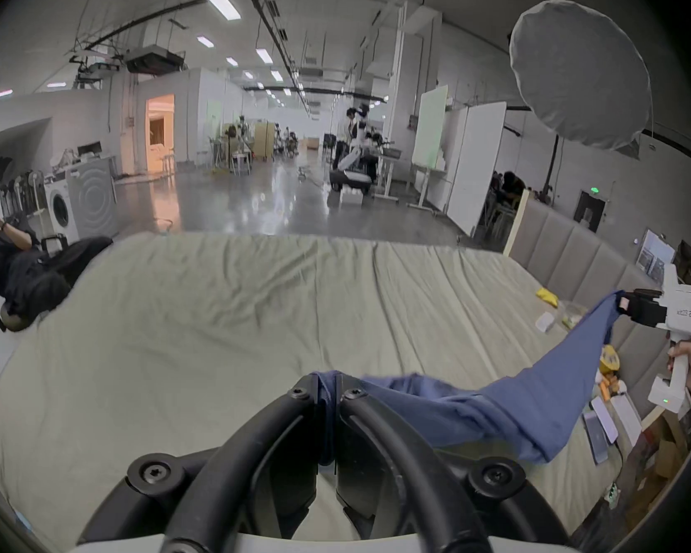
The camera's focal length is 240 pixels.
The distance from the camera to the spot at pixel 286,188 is 389 cm.
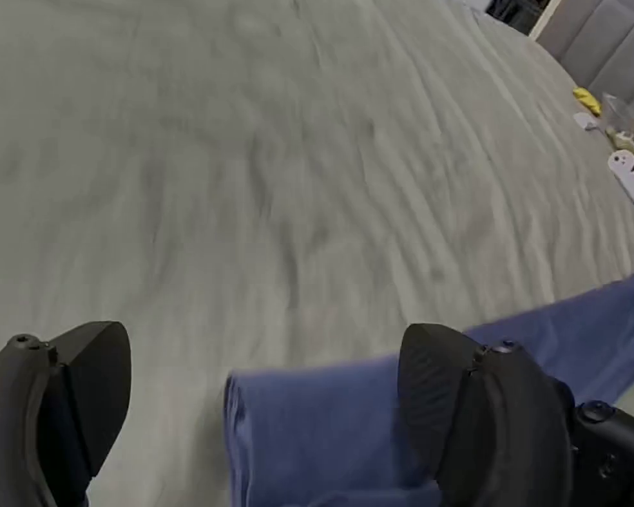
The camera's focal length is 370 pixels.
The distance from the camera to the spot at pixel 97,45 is 25 cm.
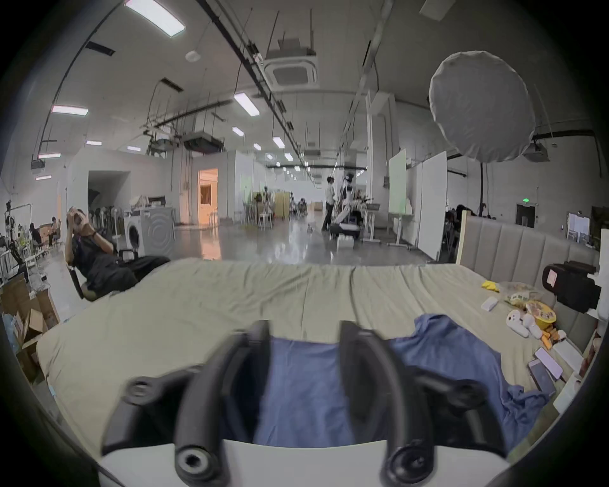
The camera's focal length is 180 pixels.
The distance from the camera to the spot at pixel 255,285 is 75 cm.
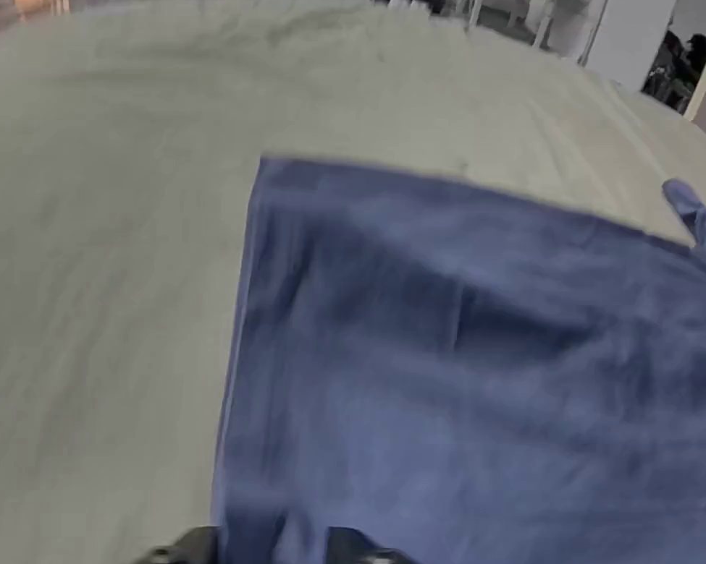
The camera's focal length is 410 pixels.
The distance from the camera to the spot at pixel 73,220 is 21 cm.
